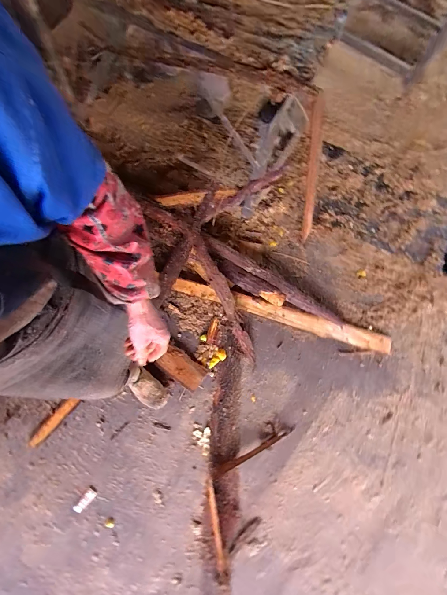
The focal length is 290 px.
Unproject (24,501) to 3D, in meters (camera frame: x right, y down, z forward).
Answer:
(-0.716, 0.739, 1.050)

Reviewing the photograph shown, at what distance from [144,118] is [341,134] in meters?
1.185

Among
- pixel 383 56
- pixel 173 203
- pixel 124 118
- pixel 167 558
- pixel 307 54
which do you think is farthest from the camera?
pixel 383 56

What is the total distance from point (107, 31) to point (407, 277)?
1.796m

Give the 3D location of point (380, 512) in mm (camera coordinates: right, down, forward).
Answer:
(631, 864, 1168)

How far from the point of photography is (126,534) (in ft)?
3.486

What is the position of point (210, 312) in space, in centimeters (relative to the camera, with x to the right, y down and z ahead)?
(-5.7, 6.9, 132.3)

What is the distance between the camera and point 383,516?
116.5cm

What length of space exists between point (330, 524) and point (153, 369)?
920mm

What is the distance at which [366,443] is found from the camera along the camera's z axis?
3.966ft

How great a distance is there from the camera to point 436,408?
1.279 m

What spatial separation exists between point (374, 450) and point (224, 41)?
61.63 inches

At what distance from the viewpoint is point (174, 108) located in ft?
5.608

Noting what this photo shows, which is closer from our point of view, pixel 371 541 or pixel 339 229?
pixel 371 541

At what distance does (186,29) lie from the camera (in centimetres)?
87.7

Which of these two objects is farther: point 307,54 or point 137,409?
point 137,409

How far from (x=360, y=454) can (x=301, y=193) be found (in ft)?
4.202

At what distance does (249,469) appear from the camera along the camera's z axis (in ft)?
3.904

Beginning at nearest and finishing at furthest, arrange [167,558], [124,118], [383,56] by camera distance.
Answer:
[167,558] < [124,118] < [383,56]

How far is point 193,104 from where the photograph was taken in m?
1.784

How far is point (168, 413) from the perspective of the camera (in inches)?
47.44

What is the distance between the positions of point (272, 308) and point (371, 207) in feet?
2.759
